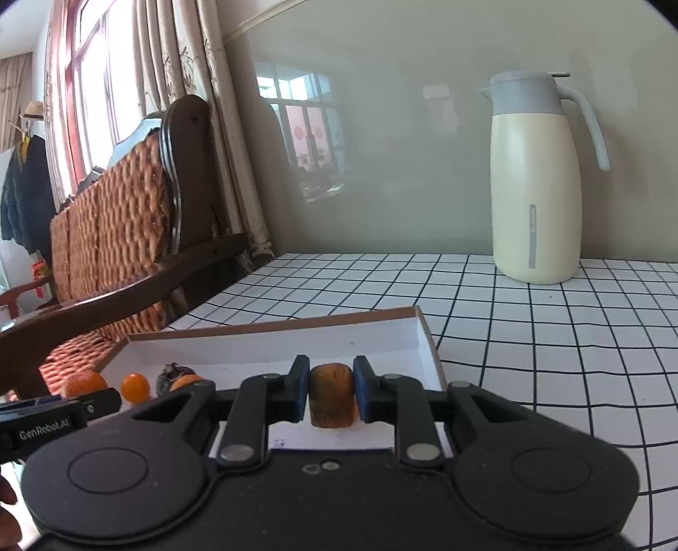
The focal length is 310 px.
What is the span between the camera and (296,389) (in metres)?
0.099

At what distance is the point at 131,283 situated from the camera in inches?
17.97

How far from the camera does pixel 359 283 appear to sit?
0.462m

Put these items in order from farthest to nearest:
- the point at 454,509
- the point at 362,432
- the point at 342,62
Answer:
1. the point at 342,62
2. the point at 362,432
3. the point at 454,509

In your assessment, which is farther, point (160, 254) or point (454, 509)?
point (160, 254)

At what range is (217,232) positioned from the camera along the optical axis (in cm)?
67.4

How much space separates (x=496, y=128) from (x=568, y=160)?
0.100 metres

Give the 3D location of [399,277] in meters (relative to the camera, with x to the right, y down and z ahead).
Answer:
(0.098, -0.015, 0.452)

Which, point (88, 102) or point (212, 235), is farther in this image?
point (88, 102)

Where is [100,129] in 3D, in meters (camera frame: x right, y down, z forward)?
(-1.202, -0.825, 1.166)

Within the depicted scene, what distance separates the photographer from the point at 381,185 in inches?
21.52

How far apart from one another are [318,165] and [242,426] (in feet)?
1.948

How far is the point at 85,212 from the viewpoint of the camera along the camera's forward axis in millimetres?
875

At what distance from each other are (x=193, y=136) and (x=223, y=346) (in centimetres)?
50.2

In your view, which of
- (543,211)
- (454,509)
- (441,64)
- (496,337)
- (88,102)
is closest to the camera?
(454,509)

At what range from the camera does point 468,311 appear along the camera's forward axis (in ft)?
1.093

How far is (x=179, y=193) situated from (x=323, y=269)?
334mm

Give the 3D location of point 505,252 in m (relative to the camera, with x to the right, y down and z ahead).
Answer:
(0.228, -0.046, 0.371)

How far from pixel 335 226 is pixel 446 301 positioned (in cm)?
32.6

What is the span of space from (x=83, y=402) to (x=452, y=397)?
7.53 inches

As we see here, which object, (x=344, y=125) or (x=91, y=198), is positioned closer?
(x=344, y=125)

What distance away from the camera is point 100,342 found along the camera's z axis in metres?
0.828

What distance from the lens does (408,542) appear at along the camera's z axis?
35 mm
